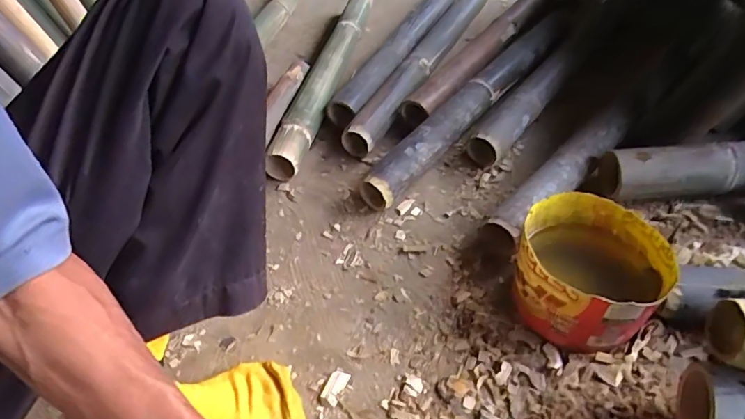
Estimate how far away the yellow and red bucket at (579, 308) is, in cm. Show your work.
Edges: (513, 276), (679, 275)
Actual size ≈ 19.0 cm
Apparent size = √((679 − 513)² + (276 − 275)²) = 166 px
Focal length ≈ 490 px
Depth = focal length × actual size / apparent size = 490 × 19.0 / 166 = 56.1 cm
